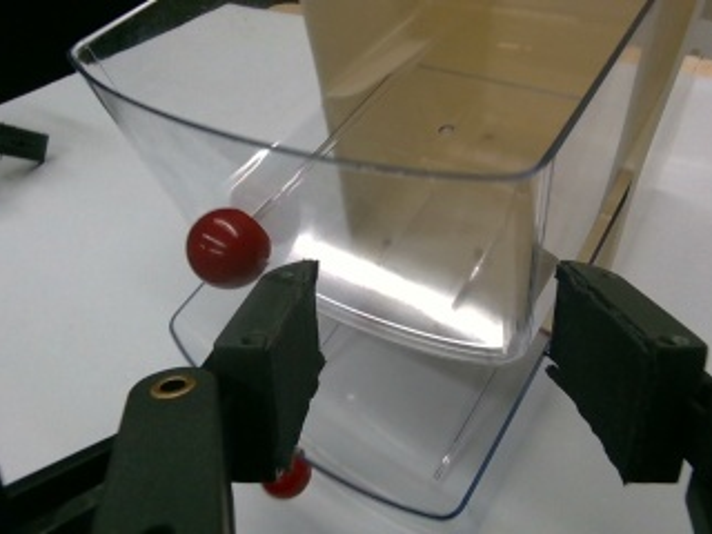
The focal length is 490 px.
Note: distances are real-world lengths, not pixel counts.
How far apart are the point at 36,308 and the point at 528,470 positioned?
28.9 cm

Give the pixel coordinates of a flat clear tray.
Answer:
[372,423]

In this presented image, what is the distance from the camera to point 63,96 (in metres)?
0.55

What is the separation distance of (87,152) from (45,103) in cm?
15.9

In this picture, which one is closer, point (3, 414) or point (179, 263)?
point (3, 414)

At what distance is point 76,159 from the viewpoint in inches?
17.11

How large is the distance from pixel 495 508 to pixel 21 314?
0.29m

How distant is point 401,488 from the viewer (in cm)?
18.8

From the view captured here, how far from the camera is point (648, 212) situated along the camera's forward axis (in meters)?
0.27

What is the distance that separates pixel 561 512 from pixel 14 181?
46.6 centimetres

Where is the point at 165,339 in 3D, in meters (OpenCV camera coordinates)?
(-0.100, 0.039, 0.267)

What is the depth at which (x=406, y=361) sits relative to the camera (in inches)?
8.99

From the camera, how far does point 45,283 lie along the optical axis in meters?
0.32

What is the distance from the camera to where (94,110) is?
0.51 meters

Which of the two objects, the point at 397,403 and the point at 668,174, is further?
the point at 668,174

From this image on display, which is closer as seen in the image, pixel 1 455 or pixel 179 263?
pixel 1 455

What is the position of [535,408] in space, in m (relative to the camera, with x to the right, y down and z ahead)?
(0.077, 0.060, 0.201)

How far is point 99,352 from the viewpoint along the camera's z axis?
0.27 m

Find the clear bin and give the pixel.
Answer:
(372,167)
